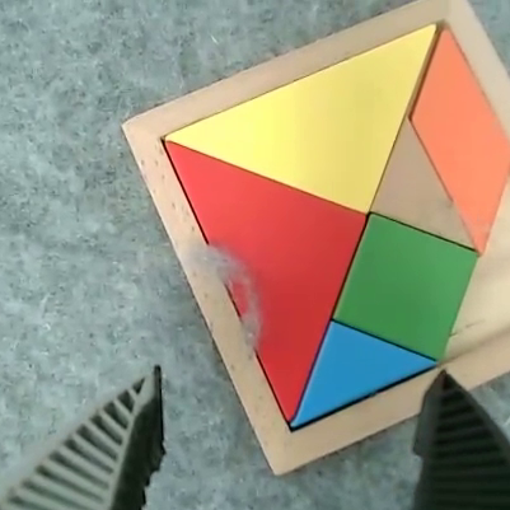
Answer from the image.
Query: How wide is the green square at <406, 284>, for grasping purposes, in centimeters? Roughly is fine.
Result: 3 centimeters or so.
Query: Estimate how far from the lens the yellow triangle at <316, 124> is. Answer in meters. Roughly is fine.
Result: 0.18 meters from the camera.
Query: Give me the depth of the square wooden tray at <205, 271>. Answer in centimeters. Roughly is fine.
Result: Maybe 18 centimeters.
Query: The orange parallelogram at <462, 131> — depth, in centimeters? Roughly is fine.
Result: Somewhere near 18 centimeters.
